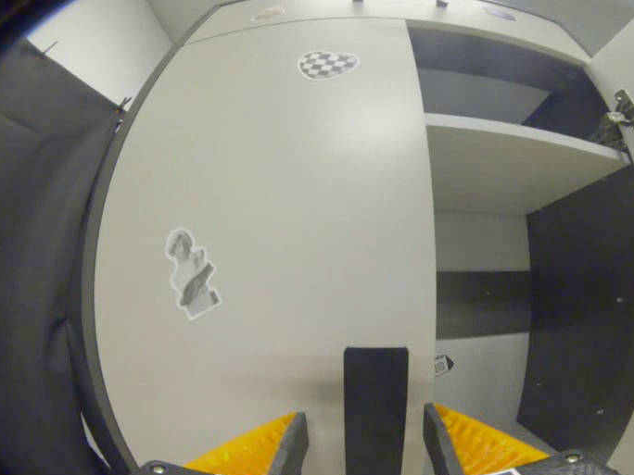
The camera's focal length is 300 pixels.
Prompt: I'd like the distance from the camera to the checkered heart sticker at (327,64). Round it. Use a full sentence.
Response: In this image, the depth of the checkered heart sticker at (327,64) is roughly 0.20 metres.

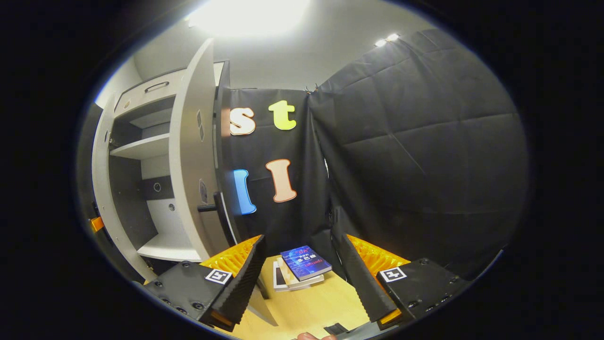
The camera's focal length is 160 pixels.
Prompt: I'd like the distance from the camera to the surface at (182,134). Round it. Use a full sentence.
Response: In this image, the depth of the surface at (182,134) is roughly 0.12 metres.

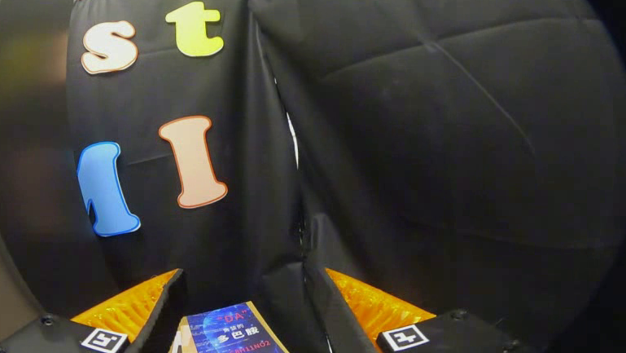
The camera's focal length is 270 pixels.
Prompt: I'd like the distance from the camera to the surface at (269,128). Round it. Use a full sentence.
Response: In this image, the depth of the surface at (269,128) is roughly 0.81 metres.

